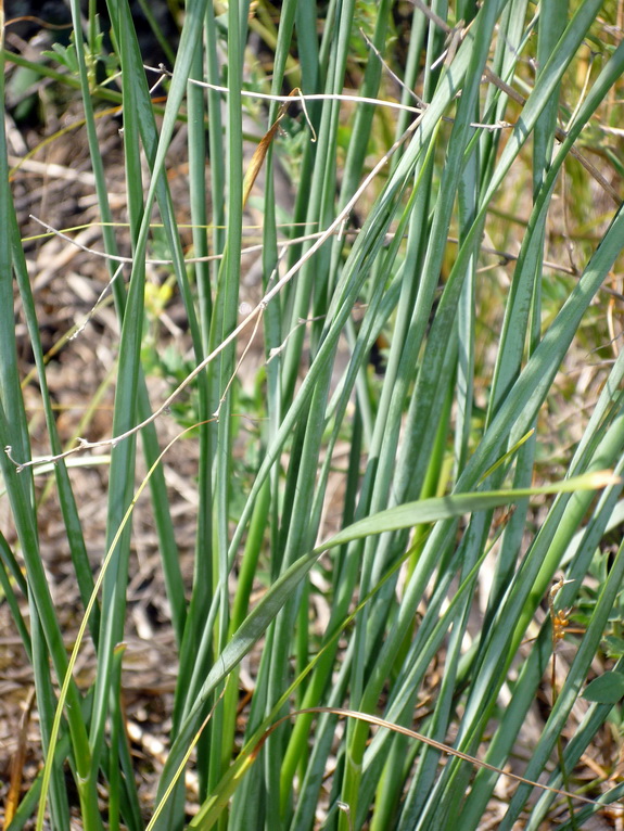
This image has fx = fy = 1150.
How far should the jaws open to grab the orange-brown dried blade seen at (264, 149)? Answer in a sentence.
A grasp on the orange-brown dried blade seen at (264, 149) requires a jaw opening of about 4 millimetres.
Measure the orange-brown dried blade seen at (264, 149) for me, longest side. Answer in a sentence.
The true length of the orange-brown dried blade seen at (264, 149), not its pixel size, is 48 millimetres.
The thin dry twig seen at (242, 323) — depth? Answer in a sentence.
The camera's distance to the thin dry twig seen at (242, 323) comes out to 381 millimetres.
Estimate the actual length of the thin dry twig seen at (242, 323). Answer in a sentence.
A ruler laid along the thin dry twig seen at (242, 323) would read about 177 millimetres.
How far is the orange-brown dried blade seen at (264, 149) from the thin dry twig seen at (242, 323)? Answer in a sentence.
Taking depth into account, the orange-brown dried blade seen at (264, 149) and the thin dry twig seen at (242, 323) are 80 millimetres apart.
